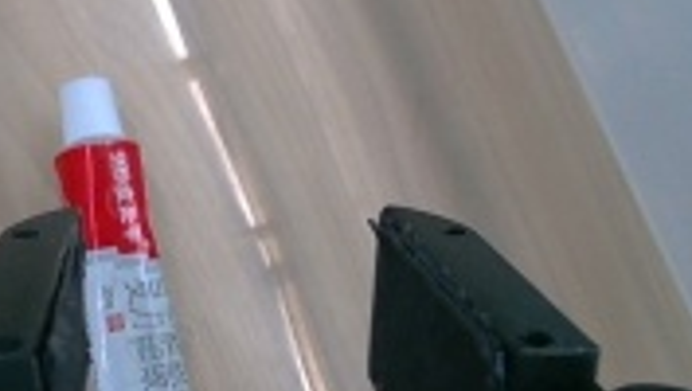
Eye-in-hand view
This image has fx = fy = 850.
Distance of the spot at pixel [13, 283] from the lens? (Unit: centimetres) 8.0 cm.
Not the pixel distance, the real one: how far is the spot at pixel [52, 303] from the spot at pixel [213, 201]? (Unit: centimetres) 14.5 cm.
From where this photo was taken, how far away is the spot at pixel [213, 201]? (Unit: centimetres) 22.3 cm.
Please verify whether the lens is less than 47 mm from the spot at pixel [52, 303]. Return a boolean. False
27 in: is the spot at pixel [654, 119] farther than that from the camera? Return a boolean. False
